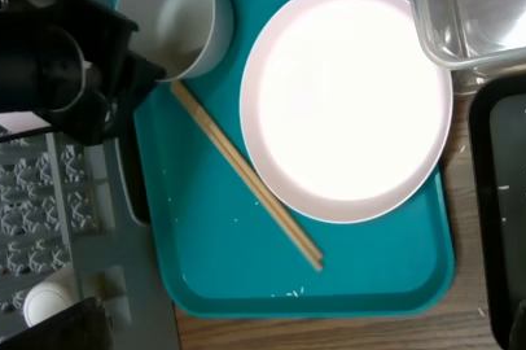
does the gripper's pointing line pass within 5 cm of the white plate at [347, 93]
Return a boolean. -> true
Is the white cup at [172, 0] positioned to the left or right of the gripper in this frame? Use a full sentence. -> Aligning the TCP with the white cup at [172, 0] requires a shift to the left.
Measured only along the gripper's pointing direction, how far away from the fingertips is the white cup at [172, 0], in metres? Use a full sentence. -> Along the tool axis, the white cup at [172, 0] sits beyond the tool tip by 0.384 m.
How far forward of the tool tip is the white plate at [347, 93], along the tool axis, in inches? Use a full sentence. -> The gripper's remaining advance to be level with the white plate at [347, 93] is 10.6 in.
